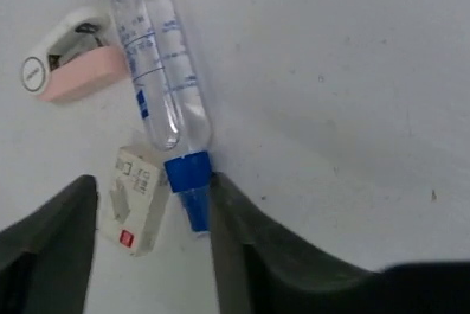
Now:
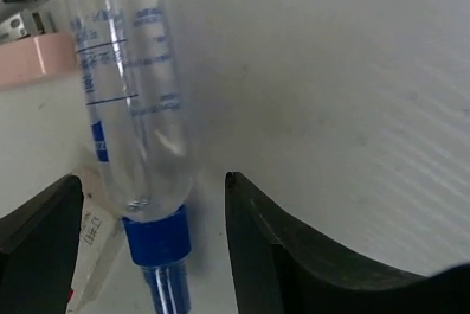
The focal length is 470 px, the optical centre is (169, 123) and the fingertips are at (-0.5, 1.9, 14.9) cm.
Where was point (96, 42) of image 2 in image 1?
[135, 37]
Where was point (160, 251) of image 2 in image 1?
[190, 179]
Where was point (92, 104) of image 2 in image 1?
[136, 79]
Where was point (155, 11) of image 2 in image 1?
[174, 22]
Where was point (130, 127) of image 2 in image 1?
[164, 97]
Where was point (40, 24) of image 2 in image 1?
[100, 44]
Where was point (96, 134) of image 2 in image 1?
[140, 100]
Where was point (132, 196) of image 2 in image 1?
[167, 137]
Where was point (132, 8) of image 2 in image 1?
[159, 21]
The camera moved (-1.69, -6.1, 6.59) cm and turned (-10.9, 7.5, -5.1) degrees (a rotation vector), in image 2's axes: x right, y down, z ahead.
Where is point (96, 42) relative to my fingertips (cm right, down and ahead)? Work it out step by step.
Same point in image 1: (135, 37)
Lens distortion: small
Corrected for the turn = (135, 37) rotated by (10.9, -7.5, 5.1) degrees = (81, -68)
Shift in y = -68 − 42 = -110 px
Pixels from centre = -68 − 123 = -191 px
Depth = (focal length × move down − pixels from centre × move ahead) ÷ shift = (470 × (-6.1) − (-191) × 6.59) ÷ (-110) = (-2867 − (-1258.69)) ÷ (-110) = -1608.31 ÷ (-110) = 14.6 cm
Right of the camera = (x − centre x) × depth ÷ focal length = (96 − 169) × 14.6 ÷ 470 = -2.3 cm
Down from the camera = (y − centre y) × depth ÷ focal length = (42 − 123) × 14.6 ÷ 470 = -2.5 cm
From the fingertips = (right, down, depth) − fingertips = (-2.3, -2.5, 14.6) − (-0.5, 1.9, 14.9) = (-1.8, -4.4, -0.3) cm
If I closed now, would that point be between the fingertips? no
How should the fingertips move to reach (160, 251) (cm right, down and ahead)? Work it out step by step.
Same point in image 1: (190, 179)
Lens distortion: small
Corrected for the turn = (190, 179) rotated by (10.9, -7.5, 5.1) degrees = (127, 88)
Shift in y = 88 − 251 = -163 px
Pixels from centre = 88 − 123 = -35 px
Depth = (focal length × move down − pixels from centre × move ahead) ÷ shift = (470 × (-6.1) − (-35) × 6.59) ÷ (-163) = (-2867 − (-230.65)) ÷ (-163) = -2636.35 ÷ (-163) = 16.2 cm
Right of the camera = (x − centre x) × depth ÷ focal length = (160 − 169) × 16.2 ÷ 470 = -0.3 cm
Down from the camera = (y − centre y) × depth ÷ focal length = (251 − 123) × 16.2 ÷ 470 = 4.4 cm
From the fingertips = (right, down, depth) − fingertips = (-0.3, 4.4, 16.2) − (-0.5, 1.9, 14.9) = (0.2, 2.5, 1.3) cm
If I closed now, would that point be between the fingertips? no
